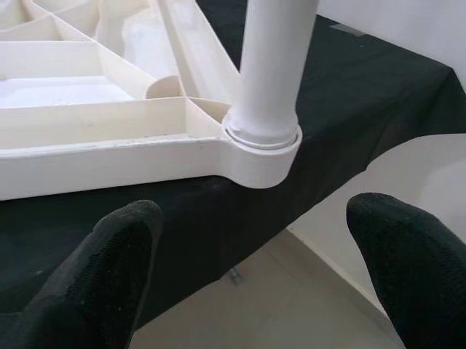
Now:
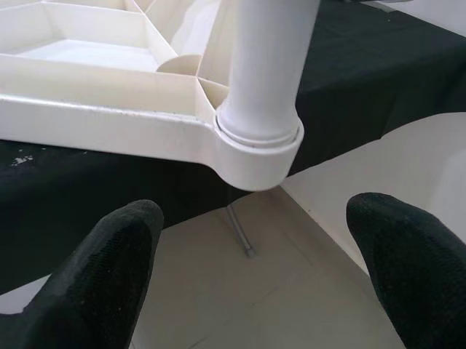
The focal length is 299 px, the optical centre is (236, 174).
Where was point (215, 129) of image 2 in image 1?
moved
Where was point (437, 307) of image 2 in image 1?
on the gripper
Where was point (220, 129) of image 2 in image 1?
moved
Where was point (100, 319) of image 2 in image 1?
on the gripper
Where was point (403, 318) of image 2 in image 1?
on the gripper
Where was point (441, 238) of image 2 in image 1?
on the gripper
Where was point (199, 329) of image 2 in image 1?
out of view
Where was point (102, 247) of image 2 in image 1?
on the gripper
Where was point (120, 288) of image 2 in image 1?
on the gripper
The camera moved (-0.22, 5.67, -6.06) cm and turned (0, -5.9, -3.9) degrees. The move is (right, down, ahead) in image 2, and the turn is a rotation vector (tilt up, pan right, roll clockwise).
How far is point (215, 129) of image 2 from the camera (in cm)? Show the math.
Same point in image 1: it moved, so can't triangulate
Estimated depth ≈ 20.0 cm
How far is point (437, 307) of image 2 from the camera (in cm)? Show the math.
Same point in image 1: it moves with the camera, so can't triangulate
Estimated depth ≈ 6.4 cm
